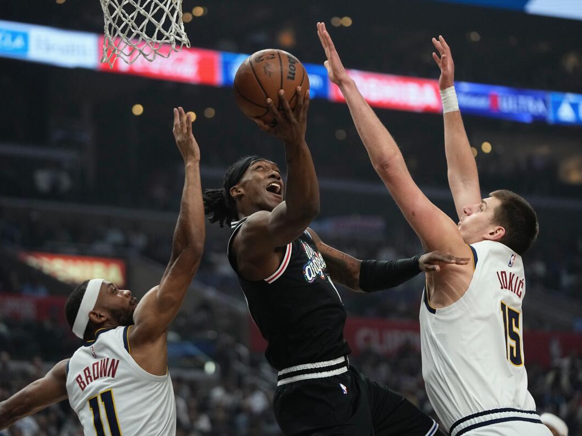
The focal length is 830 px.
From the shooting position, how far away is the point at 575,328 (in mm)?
21844

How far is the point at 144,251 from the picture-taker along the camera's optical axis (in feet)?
69.2

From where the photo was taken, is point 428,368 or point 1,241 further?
point 1,241

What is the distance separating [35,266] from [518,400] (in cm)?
1595

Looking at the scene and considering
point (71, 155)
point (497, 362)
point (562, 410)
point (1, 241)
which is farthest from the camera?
point (71, 155)

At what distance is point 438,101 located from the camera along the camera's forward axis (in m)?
22.6

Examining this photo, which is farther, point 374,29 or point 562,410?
point 374,29

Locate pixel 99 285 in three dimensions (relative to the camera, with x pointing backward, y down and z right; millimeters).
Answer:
(-4496, 363, -1032)

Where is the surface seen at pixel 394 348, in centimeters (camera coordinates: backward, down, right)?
(-1808, 285, 225)

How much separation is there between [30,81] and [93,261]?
7235 millimetres

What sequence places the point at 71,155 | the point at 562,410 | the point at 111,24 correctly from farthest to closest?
the point at 71,155 > the point at 562,410 > the point at 111,24

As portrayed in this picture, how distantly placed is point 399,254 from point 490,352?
20.9 metres

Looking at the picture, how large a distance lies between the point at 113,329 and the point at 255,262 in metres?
0.96

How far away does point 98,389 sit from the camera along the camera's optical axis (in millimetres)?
4222

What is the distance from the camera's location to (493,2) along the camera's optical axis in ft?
62.1

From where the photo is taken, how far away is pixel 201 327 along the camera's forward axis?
54.1ft

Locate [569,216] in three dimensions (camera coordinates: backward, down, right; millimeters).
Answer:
(-29077, -67, 9784)

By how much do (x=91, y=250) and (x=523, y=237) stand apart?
57.0 ft

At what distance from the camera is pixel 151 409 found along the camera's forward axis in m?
4.20

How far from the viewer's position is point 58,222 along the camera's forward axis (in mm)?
21544

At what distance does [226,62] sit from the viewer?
21042 millimetres

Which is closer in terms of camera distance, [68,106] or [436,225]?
[436,225]

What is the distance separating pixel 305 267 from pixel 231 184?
0.65 metres
